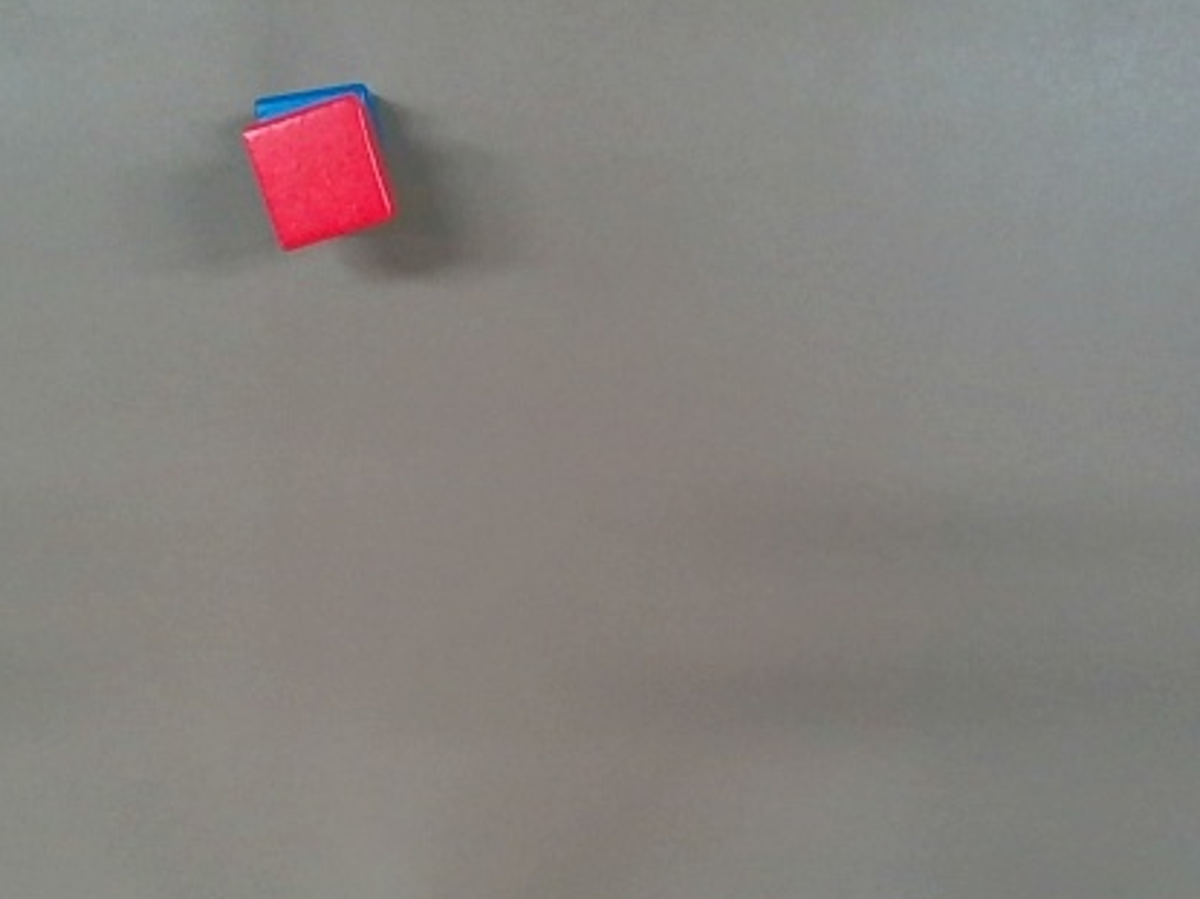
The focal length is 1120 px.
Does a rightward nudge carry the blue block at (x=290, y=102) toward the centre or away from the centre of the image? toward the centre
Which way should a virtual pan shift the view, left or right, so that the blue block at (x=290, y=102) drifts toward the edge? right
